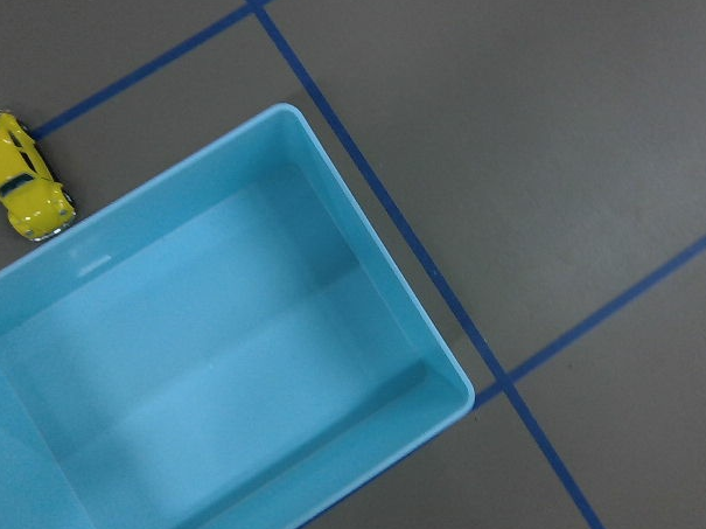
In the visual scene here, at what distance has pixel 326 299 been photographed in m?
0.47

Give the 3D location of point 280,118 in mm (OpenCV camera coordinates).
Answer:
(-52, -104, 385)

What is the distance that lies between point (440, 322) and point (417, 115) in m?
0.19

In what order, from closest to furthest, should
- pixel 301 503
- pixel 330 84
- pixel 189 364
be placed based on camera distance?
pixel 301 503
pixel 189 364
pixel 330 84

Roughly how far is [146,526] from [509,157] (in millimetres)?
443

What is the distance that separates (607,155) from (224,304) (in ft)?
1.21

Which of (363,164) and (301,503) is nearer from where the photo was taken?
(301,503)

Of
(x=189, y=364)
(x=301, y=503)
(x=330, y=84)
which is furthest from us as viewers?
(x=330, y=84)

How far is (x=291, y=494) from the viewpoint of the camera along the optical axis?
0.42 meters

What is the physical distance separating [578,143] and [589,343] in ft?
0.60

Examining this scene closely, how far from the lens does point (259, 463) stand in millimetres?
452

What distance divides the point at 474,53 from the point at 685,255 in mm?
267

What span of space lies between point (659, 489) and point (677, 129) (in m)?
0.33

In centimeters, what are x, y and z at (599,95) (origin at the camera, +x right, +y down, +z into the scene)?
(22.8, -15.7, 50.2)

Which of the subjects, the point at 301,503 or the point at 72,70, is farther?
the point at 72,70

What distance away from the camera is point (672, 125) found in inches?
19.88

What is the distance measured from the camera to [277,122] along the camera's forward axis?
387 mm

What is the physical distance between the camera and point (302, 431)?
456mm

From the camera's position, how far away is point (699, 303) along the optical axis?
1.609 feet

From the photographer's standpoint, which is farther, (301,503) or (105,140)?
(105,140)

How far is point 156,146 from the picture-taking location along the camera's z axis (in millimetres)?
471

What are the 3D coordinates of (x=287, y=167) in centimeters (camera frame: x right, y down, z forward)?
(-5.7, -8.5, 47.2)

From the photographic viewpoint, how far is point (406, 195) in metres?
0.48
